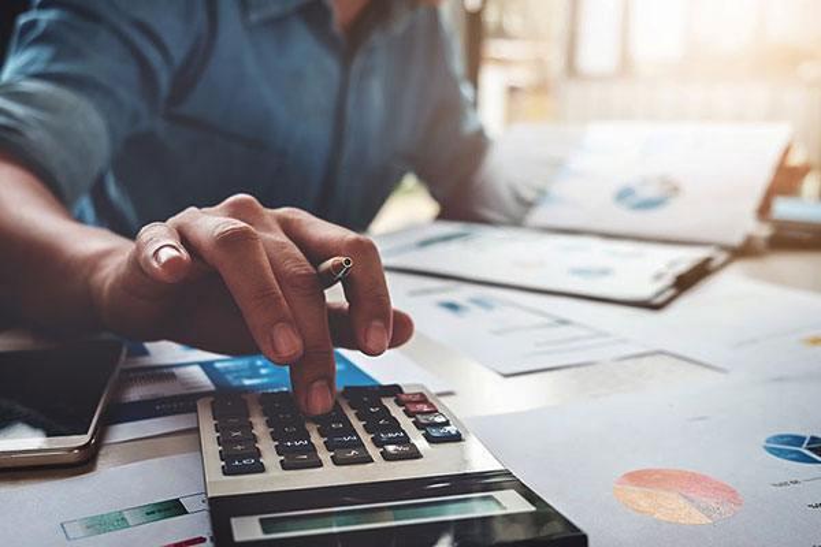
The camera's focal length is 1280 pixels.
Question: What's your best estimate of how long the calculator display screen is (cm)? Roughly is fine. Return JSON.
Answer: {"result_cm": 10}

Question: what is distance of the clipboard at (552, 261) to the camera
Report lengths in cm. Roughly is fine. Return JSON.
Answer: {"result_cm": 99}

